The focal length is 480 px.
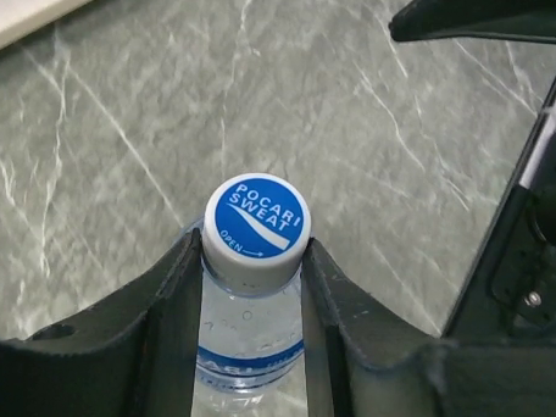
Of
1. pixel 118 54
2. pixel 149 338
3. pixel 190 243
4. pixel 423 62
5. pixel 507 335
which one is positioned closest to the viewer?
pixel 149 338

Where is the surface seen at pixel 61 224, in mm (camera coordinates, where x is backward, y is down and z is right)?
(-395, 14, -180)

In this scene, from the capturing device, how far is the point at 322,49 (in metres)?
0.484

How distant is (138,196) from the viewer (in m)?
0.411

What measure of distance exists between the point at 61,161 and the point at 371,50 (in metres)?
0.321

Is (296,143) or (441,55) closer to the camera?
(296,143)

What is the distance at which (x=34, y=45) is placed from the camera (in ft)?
1.444

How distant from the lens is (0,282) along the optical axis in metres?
0.375

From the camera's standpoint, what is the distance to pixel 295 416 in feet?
1.237

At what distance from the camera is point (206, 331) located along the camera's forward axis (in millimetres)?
158

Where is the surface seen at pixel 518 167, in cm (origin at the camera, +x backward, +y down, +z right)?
(-47.3, -4.1, 24.0)

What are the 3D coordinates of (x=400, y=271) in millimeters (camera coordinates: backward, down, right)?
(-424, 55, 108)

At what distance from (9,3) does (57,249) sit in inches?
8.07

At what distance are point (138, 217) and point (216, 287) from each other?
281mm

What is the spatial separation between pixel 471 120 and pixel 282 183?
40.9cm

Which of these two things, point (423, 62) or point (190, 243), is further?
point (423, 62)

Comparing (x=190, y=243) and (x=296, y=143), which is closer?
(x=190, y=243)

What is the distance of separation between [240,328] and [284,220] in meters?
0.047

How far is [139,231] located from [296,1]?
11.44 inches

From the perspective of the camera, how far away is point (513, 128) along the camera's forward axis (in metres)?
0.487

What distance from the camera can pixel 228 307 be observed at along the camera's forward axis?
0.496 ft

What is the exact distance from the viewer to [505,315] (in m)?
0.424

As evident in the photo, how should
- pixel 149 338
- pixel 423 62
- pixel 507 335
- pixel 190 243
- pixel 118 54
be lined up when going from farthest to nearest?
1. pixel 423 62
2. pixel 118 54
3. pixel 507 335
4. pixel 190 243
5. pixel 149 338
